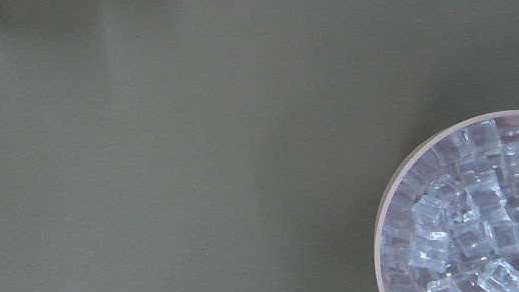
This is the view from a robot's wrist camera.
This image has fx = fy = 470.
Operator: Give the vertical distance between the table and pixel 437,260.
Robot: approx. 0.062 metres
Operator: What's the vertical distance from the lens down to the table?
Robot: approx. 0.417 metres
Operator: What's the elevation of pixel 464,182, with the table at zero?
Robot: approx. 0.068 metres
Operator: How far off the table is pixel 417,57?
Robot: approx. 0.000 metres
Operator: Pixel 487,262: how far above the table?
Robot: approx. 0.055 metres
